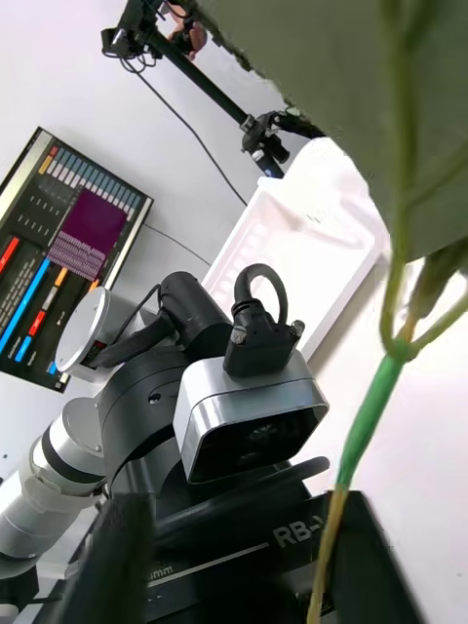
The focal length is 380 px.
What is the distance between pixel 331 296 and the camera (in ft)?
1.729

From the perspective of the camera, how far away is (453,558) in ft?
1.058

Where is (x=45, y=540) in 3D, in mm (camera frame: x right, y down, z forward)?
(-137, 170, 283)

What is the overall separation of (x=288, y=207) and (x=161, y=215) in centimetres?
164.0

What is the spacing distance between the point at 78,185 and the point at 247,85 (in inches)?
40.73

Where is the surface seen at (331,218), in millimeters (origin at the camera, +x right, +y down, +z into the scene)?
(154, -143, 580)

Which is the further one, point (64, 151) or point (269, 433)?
point (64, 151)

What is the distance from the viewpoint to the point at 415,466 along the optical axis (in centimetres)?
37.9

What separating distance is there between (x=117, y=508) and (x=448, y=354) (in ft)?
1.301

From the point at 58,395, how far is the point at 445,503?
7.777 ft

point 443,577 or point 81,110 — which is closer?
point 443,577

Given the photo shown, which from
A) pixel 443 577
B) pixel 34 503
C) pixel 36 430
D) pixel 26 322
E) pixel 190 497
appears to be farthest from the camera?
pixel 36 430

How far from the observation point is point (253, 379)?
0.364 ft

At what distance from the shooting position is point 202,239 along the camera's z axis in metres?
2.325

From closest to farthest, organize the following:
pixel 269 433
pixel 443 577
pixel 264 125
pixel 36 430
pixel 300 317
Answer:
pixel 269 433, pixel 443 577, pixel 300 317, pixel 264 125, pixel 36 430

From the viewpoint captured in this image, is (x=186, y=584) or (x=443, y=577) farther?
(x=443, y=577)

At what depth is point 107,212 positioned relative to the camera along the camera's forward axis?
6.566ft

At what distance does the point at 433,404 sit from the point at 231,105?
89.5cm

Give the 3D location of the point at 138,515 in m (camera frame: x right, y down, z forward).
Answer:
(-0.023, 0.052, 0.098)

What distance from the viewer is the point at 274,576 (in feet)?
0.417

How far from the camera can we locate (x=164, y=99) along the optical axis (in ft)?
6.104

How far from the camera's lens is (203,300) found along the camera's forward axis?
0.261 meters

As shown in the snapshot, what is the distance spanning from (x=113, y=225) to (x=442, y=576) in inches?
77.94
